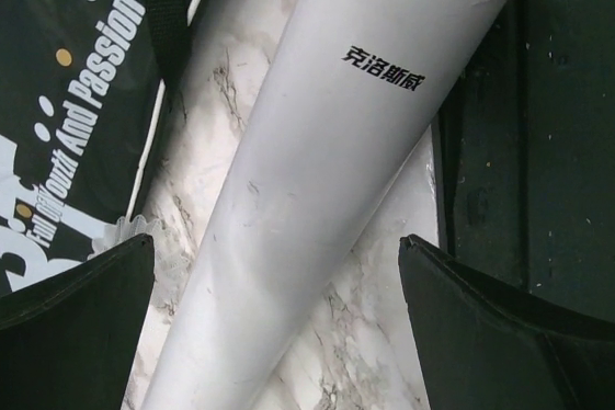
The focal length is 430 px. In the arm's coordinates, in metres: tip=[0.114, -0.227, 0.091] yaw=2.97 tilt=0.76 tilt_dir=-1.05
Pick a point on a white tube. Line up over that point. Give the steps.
White tube: pixel (338, 121)
Where the gripper would land: (306, 223)
Error right in the picture: about 0.014 m
Error up in the picture: about 0.041 m
Picture right, in the arm's axes = (cos(yaw), sin(yaw)) = (cos(2.97), sin(2.97)) = (-0.985, 0.171)
Picture up, in the arm's axes = (-sin(yaw), cos(yaw)) = (-0.171, -0.985)
Move = error right * picture right + error up * picture up = 0.014 * (-0.985, 0.171) + 0.041 * (-0.171, -0.985) = (-0.021, -0.038) m
Goal = tip + move = (0.114, -0.227) + (-0.021, -0.038) = (0.093, -0.265) m
Length of the move = sqrt((-0.021)^2 + (-0.038)^2) = 0.043 m
Lined up before the move (within 0.02 m)? 0.043 >= 0.02, so no
